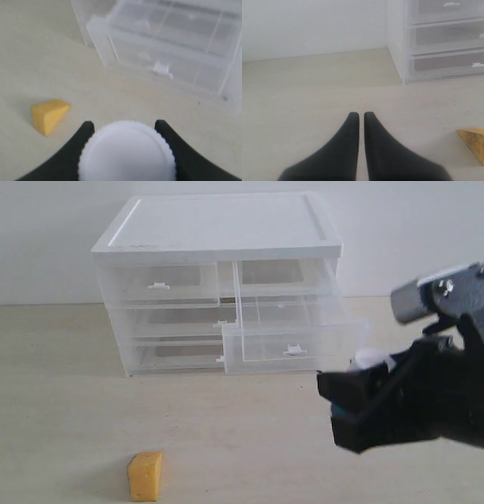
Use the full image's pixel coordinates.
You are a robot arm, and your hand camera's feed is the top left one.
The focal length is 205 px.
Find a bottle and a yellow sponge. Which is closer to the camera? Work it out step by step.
Bottle: at (127, 155), depth ≈ 7.9 cm
Yellow sponge: at (49, 114), depth ≈ 36.9 cm
Compare the depths: 7.9 < 36.9
Closer to the camera: bottle
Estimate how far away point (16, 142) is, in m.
0.373
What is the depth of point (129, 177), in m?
0.067
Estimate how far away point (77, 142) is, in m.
0.090
